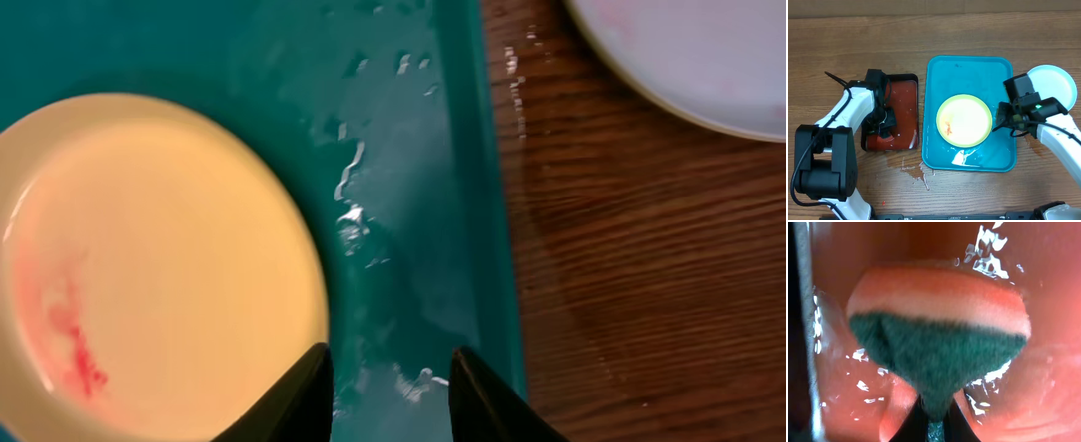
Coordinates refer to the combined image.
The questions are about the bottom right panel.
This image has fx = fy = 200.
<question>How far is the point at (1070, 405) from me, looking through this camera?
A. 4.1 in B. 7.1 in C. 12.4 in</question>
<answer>A</answer>
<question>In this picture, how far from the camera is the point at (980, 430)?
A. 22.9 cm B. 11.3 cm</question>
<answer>B</answer>
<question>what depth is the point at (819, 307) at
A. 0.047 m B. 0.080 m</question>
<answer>B</answer>
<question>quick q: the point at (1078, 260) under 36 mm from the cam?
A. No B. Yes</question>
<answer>A</answer>
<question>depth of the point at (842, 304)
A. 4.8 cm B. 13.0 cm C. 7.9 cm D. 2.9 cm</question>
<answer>C</answer>
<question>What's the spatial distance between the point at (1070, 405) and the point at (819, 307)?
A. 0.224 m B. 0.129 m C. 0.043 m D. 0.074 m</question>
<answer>B</answer>
